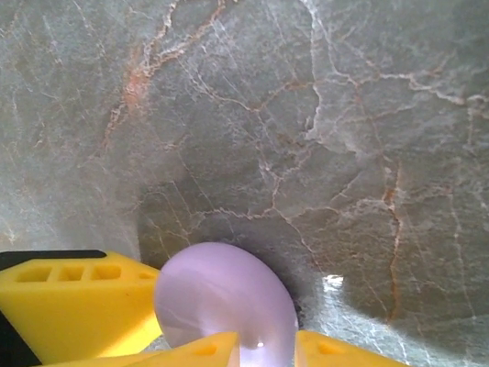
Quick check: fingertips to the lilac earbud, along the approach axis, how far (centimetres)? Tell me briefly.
1.1 centimeters in the pointing direction.
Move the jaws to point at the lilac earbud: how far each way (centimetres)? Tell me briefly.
The offset is 1.5 centimeters to the left and 1.1 centimeters up.
